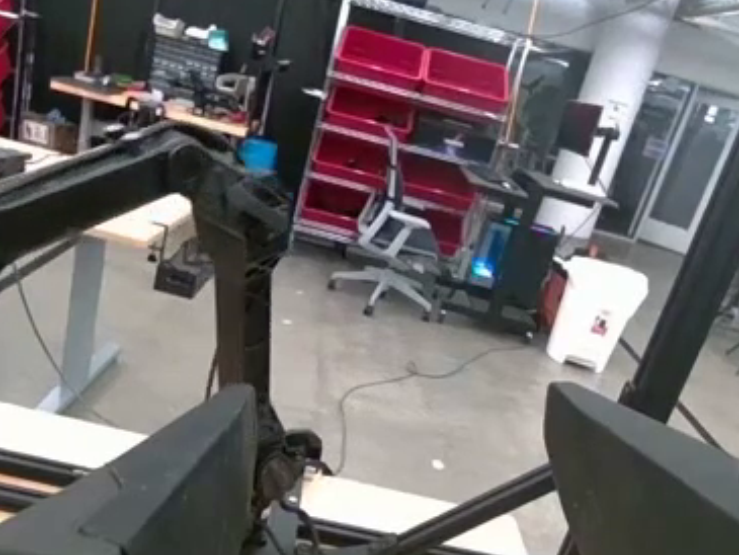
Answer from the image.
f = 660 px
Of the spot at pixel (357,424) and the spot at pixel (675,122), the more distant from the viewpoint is the spot at pixel (675,122).
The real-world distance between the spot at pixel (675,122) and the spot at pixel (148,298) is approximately 4.01 m.
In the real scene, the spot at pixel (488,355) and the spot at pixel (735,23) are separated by 3.33 m, point to point.
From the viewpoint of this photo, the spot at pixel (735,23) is 5.01 m away.
